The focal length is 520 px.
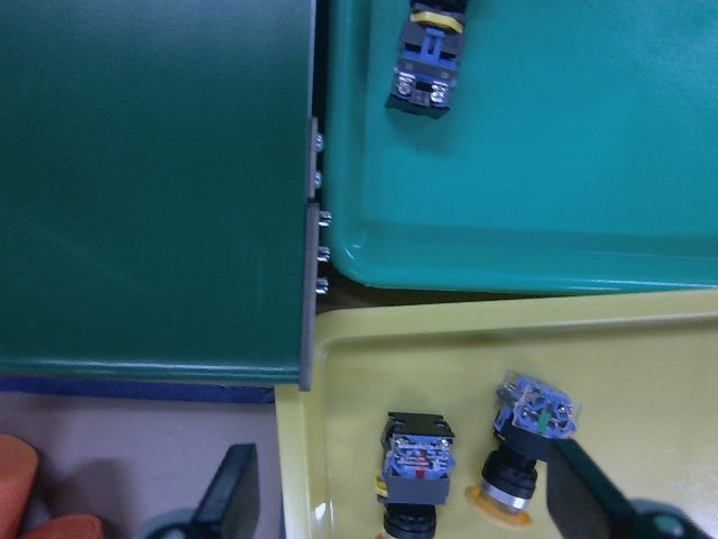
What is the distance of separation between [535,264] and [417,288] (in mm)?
65

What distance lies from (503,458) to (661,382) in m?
0.108

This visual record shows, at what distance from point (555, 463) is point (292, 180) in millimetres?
137

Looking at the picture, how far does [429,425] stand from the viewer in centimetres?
28.2

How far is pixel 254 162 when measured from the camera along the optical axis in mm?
206

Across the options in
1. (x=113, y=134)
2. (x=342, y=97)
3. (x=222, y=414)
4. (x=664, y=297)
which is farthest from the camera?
(x=222, y=414)

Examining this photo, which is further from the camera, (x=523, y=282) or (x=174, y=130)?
(x=523, y=282)

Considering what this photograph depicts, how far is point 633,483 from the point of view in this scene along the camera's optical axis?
1.035ft

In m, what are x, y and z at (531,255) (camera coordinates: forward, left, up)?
(0.281, -0.092, 0.008)

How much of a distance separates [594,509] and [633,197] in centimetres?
22.1

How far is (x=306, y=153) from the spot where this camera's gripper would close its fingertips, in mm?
119

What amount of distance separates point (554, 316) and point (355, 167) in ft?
0.416

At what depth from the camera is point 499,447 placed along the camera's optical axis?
0.958 ft

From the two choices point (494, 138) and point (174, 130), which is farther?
point (494, 138)

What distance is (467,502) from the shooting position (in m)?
0.310

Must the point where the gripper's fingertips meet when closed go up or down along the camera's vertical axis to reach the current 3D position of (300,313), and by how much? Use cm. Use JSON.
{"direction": "up", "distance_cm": 3.9}

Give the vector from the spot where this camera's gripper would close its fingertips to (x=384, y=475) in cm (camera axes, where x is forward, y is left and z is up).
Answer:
(12.0, -0.1, -5.3)

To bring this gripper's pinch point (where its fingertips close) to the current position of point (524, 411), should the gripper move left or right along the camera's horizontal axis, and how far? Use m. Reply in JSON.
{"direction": "right", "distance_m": 0.074}

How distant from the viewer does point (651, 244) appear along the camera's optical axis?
293mm

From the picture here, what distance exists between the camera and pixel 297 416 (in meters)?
0.261

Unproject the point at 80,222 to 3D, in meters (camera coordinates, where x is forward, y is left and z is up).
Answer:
(0.206, 0.111, 0.018)

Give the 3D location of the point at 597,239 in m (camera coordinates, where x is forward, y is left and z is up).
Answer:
(0.291, -0.132, 0.017)

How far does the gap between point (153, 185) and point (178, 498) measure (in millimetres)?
187

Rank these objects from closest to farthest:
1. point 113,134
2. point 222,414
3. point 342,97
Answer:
point 113,134, point 342,97, point 222,414

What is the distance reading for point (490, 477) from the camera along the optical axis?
0.938 ft

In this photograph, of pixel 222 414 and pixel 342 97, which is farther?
pixel 222 414

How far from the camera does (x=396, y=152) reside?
27.7 cm
